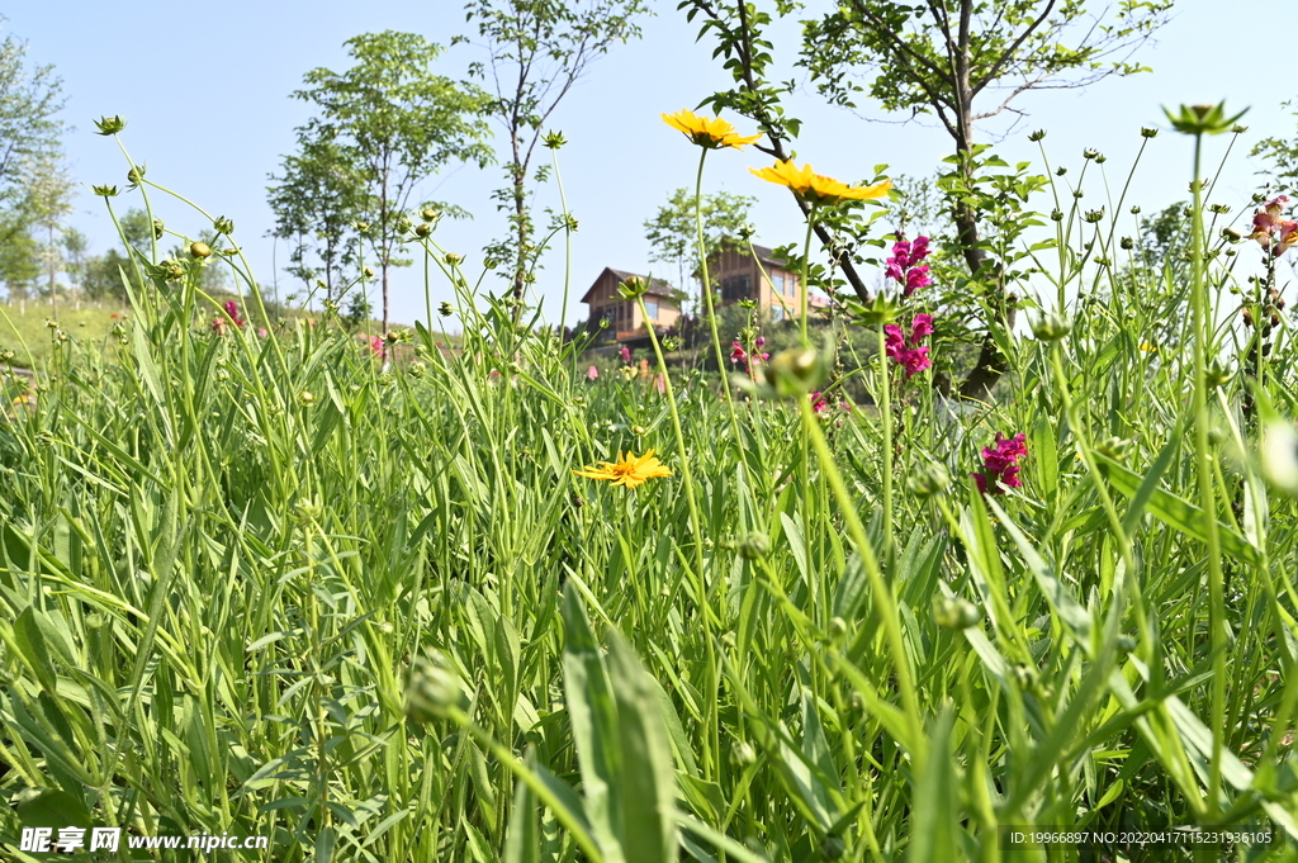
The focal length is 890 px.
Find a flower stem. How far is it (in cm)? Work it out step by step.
Location: (1206, 472)
Edges: (1195, 140), (1217, 809)
Size in pixels = √((1217 - 1195)² + (809 - 140)²) = 669 px
Real size ≈ 35.0 cm
Distance from the camera = focal length × real size / size in pixels = 890 × 35.0 / 669 = 46.6 cm
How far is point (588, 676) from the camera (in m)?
0.458
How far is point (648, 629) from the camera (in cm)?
54.4
